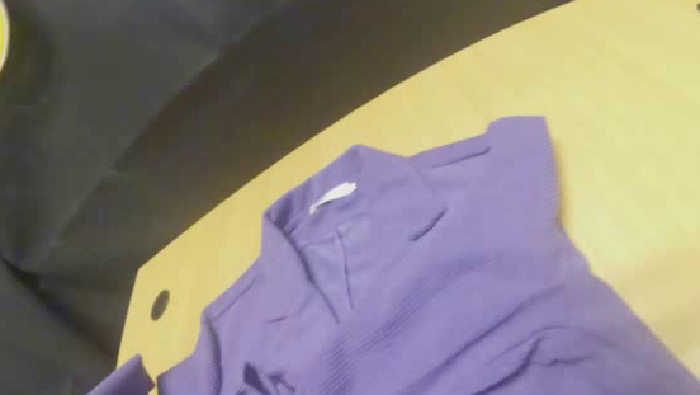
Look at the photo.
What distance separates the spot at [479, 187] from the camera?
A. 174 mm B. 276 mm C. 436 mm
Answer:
B
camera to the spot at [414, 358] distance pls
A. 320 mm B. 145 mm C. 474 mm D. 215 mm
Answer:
D
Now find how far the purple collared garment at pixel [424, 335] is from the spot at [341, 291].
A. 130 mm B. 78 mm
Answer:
A
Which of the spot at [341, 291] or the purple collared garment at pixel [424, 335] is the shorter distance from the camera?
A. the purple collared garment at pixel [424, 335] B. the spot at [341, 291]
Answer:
A
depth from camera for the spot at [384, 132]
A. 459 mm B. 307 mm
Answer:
A
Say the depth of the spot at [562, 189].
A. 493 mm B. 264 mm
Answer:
B
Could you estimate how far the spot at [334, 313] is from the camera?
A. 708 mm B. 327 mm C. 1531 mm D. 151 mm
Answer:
B
